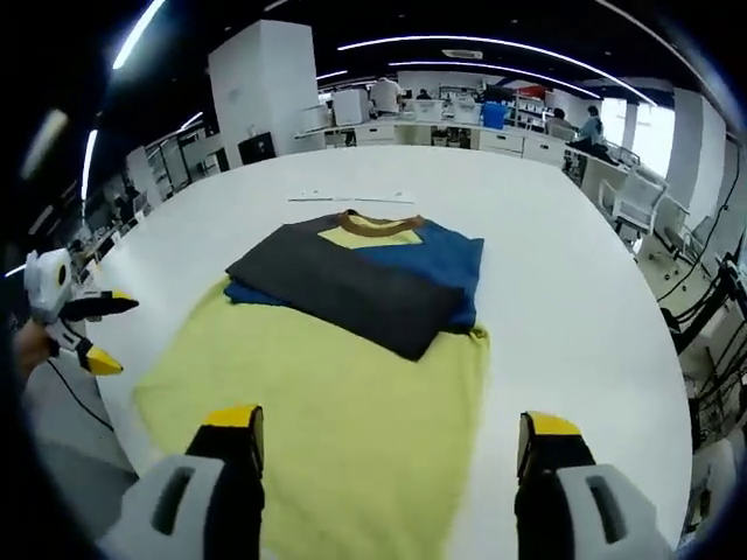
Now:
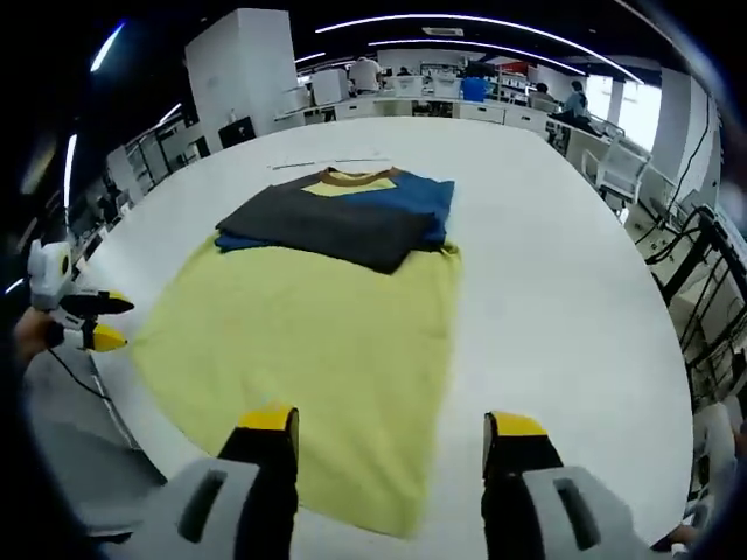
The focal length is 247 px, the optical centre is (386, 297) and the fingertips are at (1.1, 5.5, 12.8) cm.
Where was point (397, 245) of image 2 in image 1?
[423, 325]
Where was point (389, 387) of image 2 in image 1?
[408, 487]
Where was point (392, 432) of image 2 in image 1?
[407, 522]
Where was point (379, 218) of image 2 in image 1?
[404, 287]
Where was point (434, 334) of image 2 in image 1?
[458, 435]
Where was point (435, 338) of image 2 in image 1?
[459, 440]
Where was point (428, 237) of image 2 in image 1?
[458, 319]
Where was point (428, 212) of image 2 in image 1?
[458, 287]
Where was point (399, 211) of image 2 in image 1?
[426, 280]
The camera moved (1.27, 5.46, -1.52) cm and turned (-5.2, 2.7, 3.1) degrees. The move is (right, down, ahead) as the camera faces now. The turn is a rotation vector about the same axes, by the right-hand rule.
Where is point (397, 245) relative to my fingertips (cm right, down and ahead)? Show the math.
Same point in image 1: (423, 325)
Lens distortion: small
Without the rotation = (423, 325) rotated by (5.2, -2.7, -3.1) degrees = (412, 301)
Parallax in y = 301 - 245 = 56 px
Pixels from centre = 301 - 297 = 4 px
Depth = (focal length * move down - pixels from centre * move ahead) / parallax = (247 * 5.46 - 4 * (-1.52)) / 56 = (1348.62 - (-6.08)) / 56 = 1354.7 / 56 = 24.2 cm
Right of the camera ~ 1.1 cm
Down from the camera ~ -5.3 cm
From the fingertips = (right, down, depth) - fingertips = (1.1, -5.3, 24.2) - (1.1, 5.5, 12.8) = (0.0, -10.8, 11.4) cm
Between the fingers? no
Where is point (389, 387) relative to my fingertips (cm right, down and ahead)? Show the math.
Same point in image 1: (408, 487)
Lens distortion: too large to triangulate
Estimated depth ~ 15.4 cm
Right of the camera ~ 0.2 cm
Down from the camera ~ 5.9 cm
From the fingertips = (right, down, depth) - fingertips = (0.2, 5.9, 15.4) - (1.1, 5.5, 12.8) = (-0.9, 0.4, 2.6) cm
Between the fingers? no
